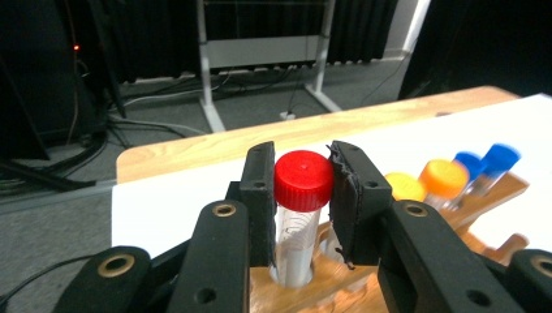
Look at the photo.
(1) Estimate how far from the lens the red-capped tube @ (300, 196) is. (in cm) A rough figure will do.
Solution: 9
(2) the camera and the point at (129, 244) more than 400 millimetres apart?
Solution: No
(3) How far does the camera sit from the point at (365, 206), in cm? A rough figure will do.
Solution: 7
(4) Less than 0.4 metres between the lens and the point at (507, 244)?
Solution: Yes
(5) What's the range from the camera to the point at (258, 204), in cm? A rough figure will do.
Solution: 8
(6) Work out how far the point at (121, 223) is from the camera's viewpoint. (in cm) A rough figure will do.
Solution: 26
